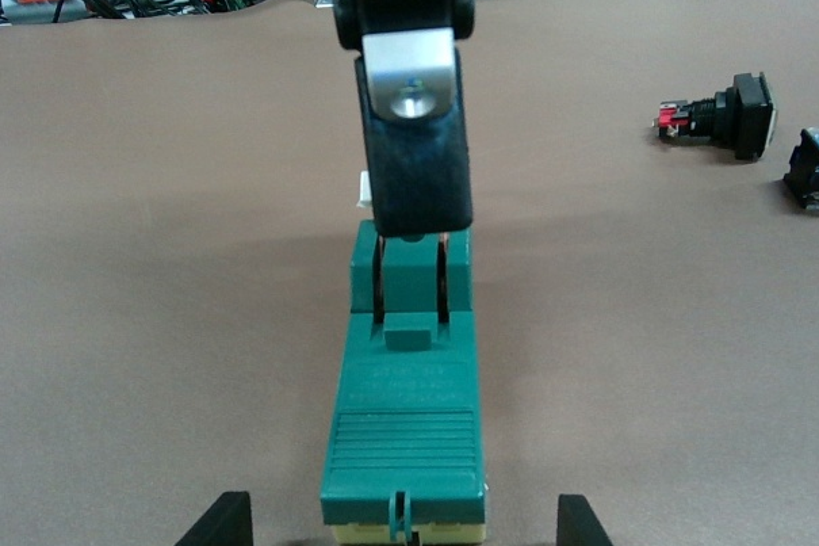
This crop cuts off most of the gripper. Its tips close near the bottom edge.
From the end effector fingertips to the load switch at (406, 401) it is 1.6 inches.
